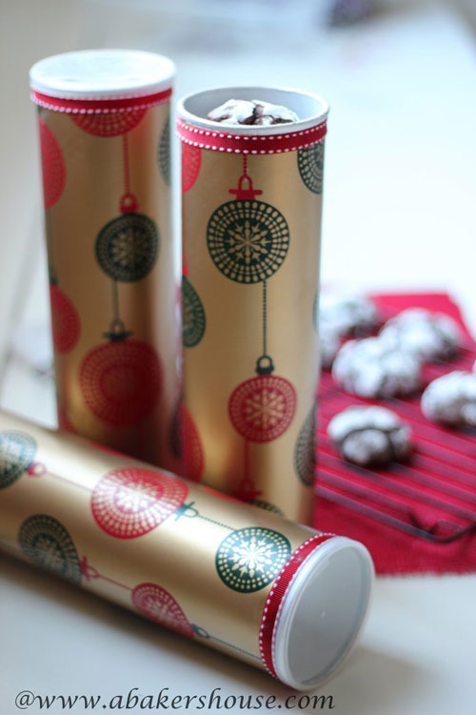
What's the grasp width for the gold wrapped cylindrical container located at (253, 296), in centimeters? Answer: 7.0
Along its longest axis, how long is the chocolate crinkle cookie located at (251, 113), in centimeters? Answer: 4.7
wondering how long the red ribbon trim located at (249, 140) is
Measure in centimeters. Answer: 7.3
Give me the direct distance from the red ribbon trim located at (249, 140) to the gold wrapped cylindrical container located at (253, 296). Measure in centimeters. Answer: 8.6
